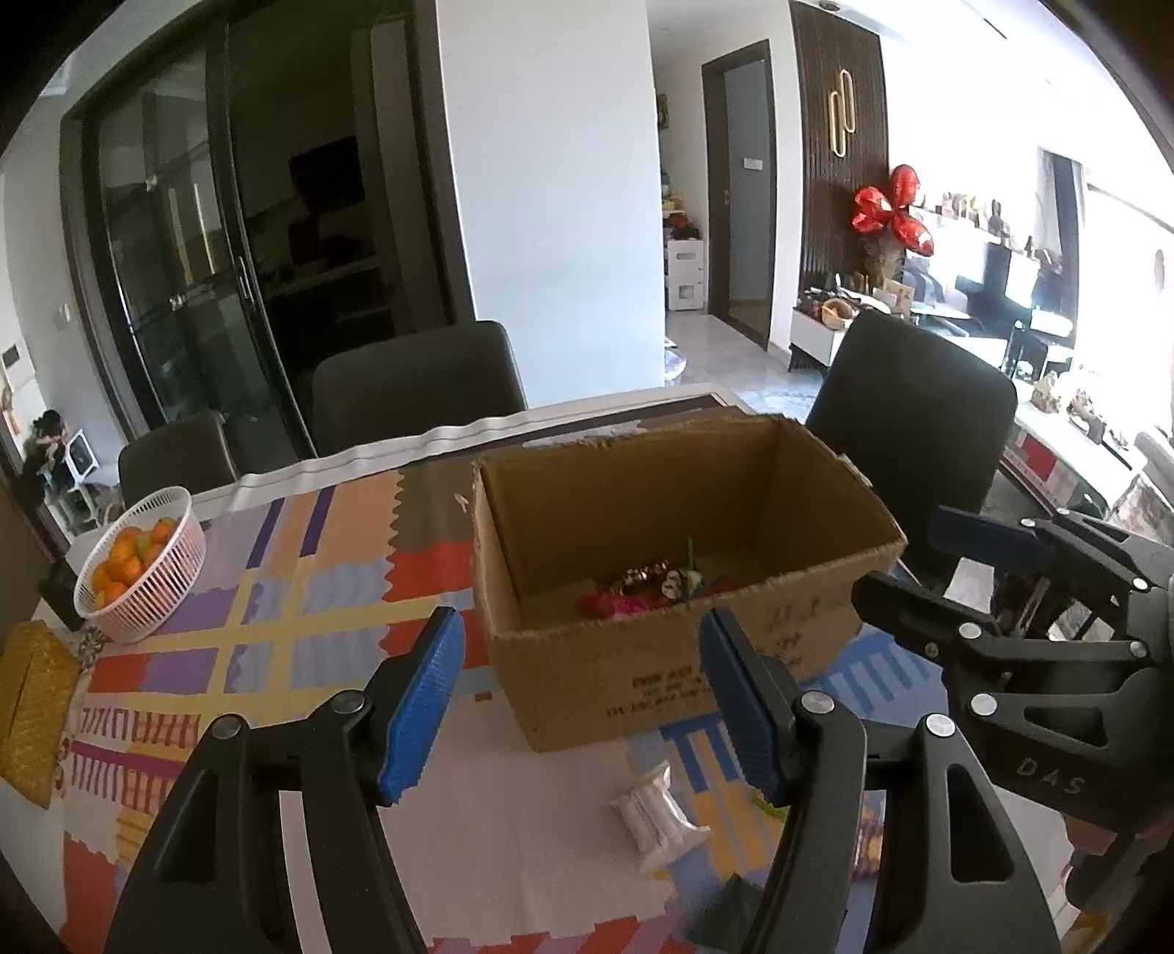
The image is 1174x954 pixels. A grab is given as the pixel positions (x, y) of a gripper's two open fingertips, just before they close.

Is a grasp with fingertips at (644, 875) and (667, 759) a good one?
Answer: No

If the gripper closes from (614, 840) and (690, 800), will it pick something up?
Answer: Yes

